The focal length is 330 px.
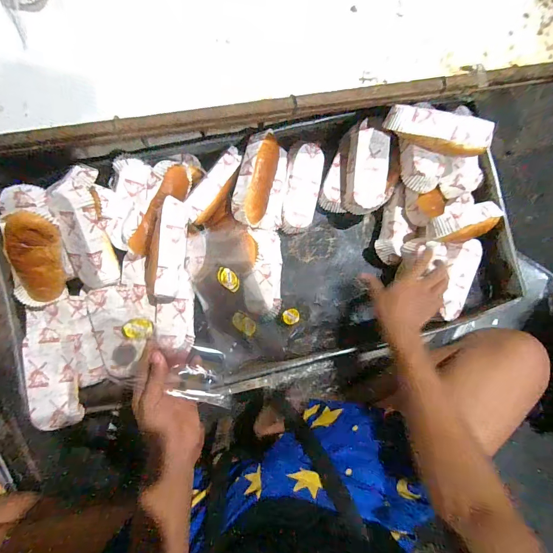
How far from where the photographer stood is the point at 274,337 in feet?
1.821

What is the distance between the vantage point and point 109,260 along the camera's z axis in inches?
18.68

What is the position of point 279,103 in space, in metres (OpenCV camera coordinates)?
(0.002, -0.231, 0.469)

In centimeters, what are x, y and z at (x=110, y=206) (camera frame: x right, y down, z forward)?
(-24.5, -10.1, 48.6)

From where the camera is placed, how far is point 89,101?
0.465 m

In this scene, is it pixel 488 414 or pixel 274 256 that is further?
pixel 274 256

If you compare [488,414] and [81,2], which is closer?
[488,414]

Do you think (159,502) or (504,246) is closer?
(159,502)

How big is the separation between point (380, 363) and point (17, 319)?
0.557 meters

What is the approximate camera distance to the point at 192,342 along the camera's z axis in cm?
53.6

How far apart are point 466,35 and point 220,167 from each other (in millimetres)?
400

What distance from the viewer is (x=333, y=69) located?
49.7cm

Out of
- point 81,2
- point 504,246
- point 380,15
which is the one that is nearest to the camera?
point 81,2

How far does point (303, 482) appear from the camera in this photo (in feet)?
1.368

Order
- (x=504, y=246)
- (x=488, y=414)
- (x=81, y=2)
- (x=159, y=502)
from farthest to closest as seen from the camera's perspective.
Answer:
1. (x=504, y=246)
2. (x=81, y=2)
3. (x=488, y=414)
4. (x=159, y=502)

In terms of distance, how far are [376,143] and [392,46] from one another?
0.124 metres

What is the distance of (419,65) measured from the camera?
19.80 inches

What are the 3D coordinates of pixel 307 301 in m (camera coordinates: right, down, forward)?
(0.053, 0.046, 0.587)

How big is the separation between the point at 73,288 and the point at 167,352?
0.575 feet

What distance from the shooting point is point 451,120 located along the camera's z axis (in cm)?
48.7

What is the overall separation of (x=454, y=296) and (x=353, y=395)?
23.6 cm

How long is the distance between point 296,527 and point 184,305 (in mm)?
338

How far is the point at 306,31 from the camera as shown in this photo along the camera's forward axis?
50.3 centimetres
